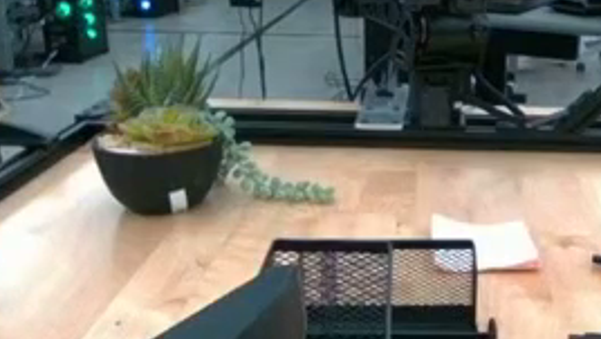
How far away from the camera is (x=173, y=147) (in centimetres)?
58.3

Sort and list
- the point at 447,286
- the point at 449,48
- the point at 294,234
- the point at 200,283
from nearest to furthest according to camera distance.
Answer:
1. the point at 447,286
2. the point at 200,283
3. the point at 294,234
4. the point at 449,48

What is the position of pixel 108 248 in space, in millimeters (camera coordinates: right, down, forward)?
(-135, 57, 560)

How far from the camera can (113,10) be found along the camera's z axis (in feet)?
16.719

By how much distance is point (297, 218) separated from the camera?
0.590m

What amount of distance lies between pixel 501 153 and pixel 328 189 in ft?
0.652

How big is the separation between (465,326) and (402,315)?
1.51 inches

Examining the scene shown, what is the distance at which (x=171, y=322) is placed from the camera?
46.0cm

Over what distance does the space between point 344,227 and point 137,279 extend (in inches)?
6.10

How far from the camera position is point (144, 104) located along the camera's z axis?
2.056 ft

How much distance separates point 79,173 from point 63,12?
13.775ft

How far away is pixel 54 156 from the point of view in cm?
73.7

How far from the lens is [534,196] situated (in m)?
0.610

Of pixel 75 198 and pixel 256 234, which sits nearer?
pixel 256 234

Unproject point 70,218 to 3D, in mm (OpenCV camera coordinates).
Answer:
(-175, 38, 610)

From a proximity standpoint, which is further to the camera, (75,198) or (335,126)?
(335,126)

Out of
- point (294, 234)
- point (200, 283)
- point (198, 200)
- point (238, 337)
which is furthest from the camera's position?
point (198, 200)

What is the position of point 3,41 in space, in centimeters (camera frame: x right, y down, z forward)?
(-160.6, -70.8, 435.5)

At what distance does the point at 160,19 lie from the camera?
5101 mm

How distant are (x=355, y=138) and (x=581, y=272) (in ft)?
1.056

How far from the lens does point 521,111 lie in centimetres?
76.7

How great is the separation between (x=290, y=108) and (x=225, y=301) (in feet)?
2.438

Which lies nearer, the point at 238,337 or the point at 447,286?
the point at 238,337
